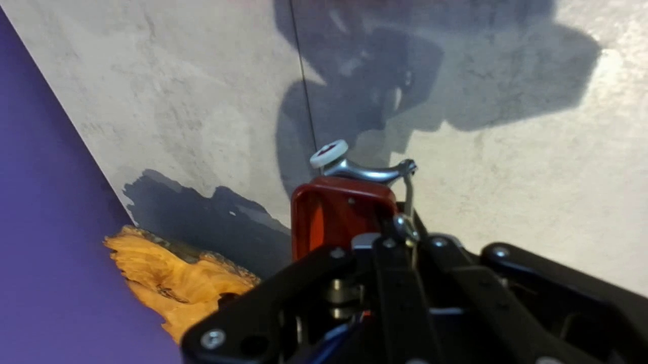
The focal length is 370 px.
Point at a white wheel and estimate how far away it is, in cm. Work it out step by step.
Position in the image: (336, 148)
Opposite edges: (311, 163), (346, 143)
Apparent span = sqrt((346 - 311)^2 + (163 - 143)^2) = 40 px
Physical span: about 1.9 cm
Distance from the camera = focal length * physical span / apparent span = 370 * 1.9 / 40 = 17.6 cm
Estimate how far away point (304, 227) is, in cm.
16.6
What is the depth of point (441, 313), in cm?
9.5
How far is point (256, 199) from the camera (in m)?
0.278
